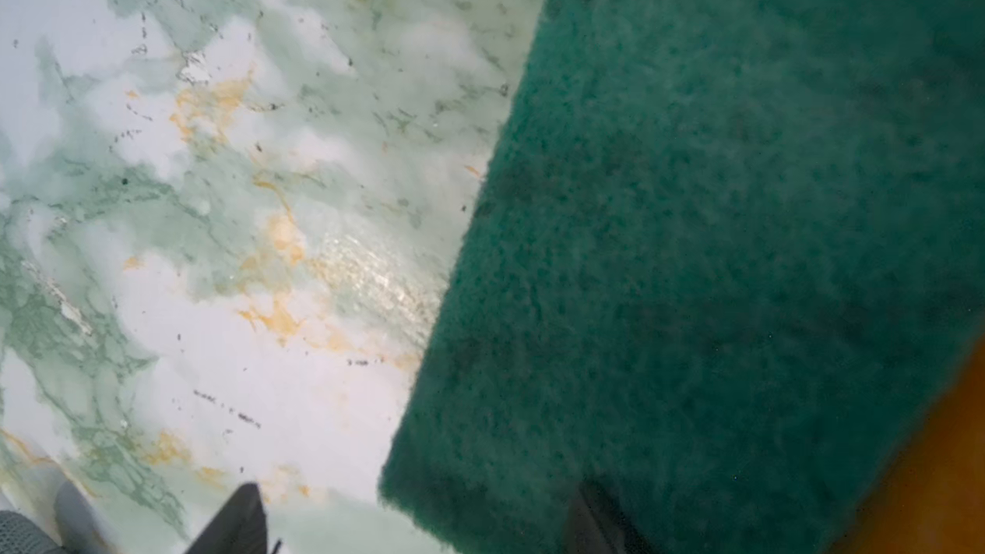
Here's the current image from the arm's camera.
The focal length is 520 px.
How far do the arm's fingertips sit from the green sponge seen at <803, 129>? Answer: It's 3.3 inches.
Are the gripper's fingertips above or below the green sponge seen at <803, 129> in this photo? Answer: In the photo, the gripper's fingertips are below the green sponge seen at <803, 129>.
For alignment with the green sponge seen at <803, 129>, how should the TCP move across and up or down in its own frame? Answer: Move 2.1 inches right and 2.5 inches up.
